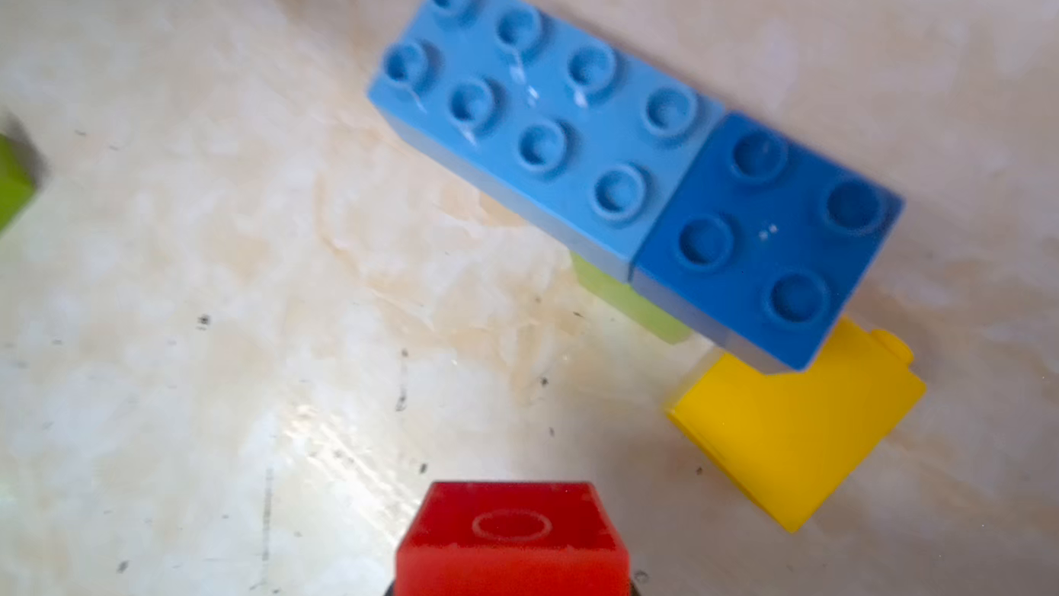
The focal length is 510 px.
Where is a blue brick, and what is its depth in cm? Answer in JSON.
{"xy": [517, 98], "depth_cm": 9.9}
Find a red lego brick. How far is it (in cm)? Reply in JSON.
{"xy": [512, 591], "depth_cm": 7.0}
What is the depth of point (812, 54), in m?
0.146
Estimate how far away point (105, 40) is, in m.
0.198
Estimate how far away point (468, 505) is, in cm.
8.8
